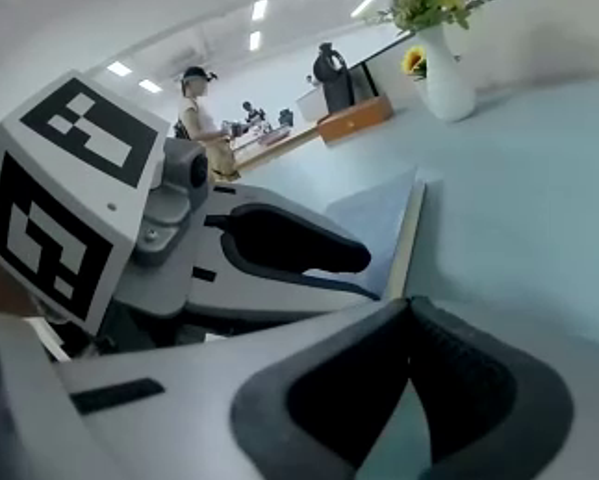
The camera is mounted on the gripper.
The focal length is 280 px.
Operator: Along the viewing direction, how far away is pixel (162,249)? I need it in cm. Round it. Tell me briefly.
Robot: From where the picture was taken, pixel (162,249) is about 13 centimetres away.
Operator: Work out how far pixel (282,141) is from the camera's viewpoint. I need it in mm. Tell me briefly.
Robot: In camera coordinates, pixel (282,141) has a depth of 1883 millimetres.
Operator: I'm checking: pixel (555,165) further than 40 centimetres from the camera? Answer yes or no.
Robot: no
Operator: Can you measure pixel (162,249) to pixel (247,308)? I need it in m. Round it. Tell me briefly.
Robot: The distance separating pixel (162,249) and pixel (247,308) is roughly 0.04 metres.
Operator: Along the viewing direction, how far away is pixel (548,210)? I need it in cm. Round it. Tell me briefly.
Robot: The range from the camera to pixel (548,210) is 17 centimetres.
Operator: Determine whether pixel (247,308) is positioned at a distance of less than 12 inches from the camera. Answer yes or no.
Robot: yes
